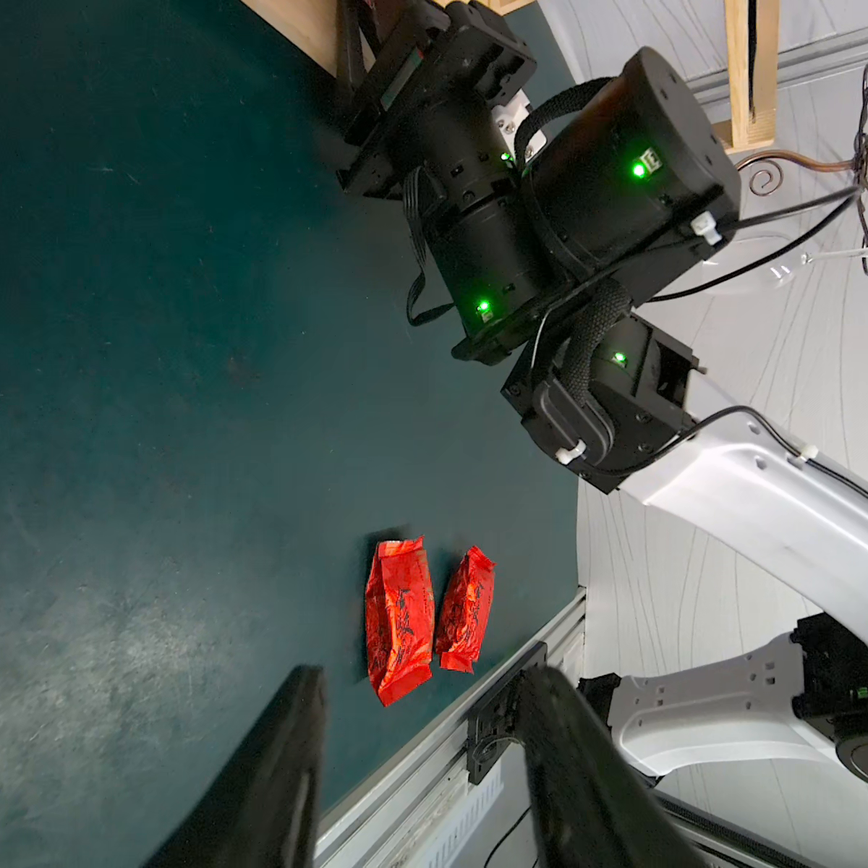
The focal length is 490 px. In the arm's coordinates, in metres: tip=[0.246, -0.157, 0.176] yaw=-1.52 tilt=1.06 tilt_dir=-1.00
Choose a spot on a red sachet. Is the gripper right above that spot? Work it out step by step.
Red sachet: pixel (400, 604)
Going straight down, the gripper lands at: (61, 557)
Error right in the image ≈ 0.188 m
Error up in the image ≈ -0.073 m
Image right, in the arm's axes = (cos(yaw), sin(yaw)) = (cos(-1.52), sin(-1.52)) = (0.051, -0.999)
Image up, in the arm's axes = (-sin(yaw), cos(yaw)) = (0.999, 0.051)
Move = error right × image right + error up × image up = 0.188 × (0.051, -0.999) + (-0.073) × (0.999, 0.051) = (-0.063, -0.192) m
Goal = tip + move = (0.246, -0.157) + (-0.063, -0.192) = (0.183, -0.349) m
Length of the move = √((-0.063)² + (-0.192)²) = 0.202 m
Lined up (within 0.02 m)? 0.202 ≥ 0.02, so no
